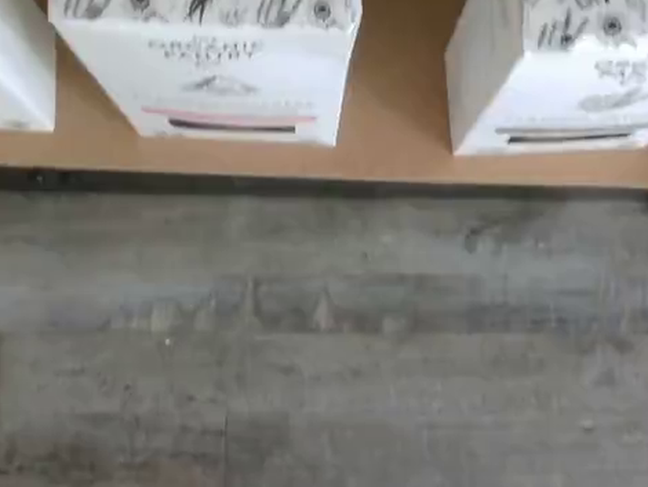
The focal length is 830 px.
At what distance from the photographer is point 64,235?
0.573 m

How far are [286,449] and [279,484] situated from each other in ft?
0.078

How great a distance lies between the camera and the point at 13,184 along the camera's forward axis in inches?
22.43

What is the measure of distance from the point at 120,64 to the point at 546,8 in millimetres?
184

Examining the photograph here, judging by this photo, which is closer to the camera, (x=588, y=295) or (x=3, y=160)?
(x=3, y=160)

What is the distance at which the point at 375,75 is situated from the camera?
0.524 metres

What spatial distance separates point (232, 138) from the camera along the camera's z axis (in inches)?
19.80

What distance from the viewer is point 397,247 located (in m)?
0.579

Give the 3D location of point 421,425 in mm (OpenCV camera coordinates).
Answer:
(66, 124, 558)

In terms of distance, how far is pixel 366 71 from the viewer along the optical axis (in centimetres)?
52.4

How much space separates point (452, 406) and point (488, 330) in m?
0.058

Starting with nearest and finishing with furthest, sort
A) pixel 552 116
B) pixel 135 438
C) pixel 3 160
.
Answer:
pixel 552 116 < pixel 3 160 < pixel 135 438

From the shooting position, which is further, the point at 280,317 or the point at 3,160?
the point at 280,317

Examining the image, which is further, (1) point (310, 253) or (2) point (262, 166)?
(1) point (310, 253)

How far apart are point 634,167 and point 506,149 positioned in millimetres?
86

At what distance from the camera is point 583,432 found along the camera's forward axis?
22.10 inches

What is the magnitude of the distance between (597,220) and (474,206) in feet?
0.289

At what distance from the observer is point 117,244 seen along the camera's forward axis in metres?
0.573

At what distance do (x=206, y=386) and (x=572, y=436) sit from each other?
0.253 meters

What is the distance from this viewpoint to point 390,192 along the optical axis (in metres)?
0.584

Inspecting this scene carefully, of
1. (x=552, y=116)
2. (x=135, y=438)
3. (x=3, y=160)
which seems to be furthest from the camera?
(x=135, y=438)

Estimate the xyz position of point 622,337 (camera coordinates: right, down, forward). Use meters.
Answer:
(0.209, 0.065, 0.573)

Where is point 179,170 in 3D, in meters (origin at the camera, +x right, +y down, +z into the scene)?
(-0.088, -0.044, 0.515)
